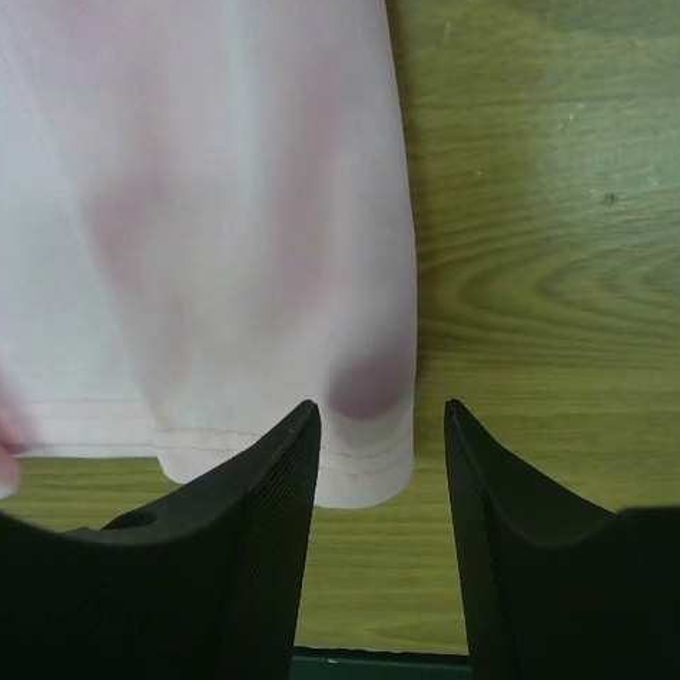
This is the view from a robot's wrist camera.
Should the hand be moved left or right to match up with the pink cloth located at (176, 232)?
Left
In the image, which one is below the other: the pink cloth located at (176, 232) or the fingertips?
The fingertips
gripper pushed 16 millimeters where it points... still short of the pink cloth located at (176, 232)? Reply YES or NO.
YES
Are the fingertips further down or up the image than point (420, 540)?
Up
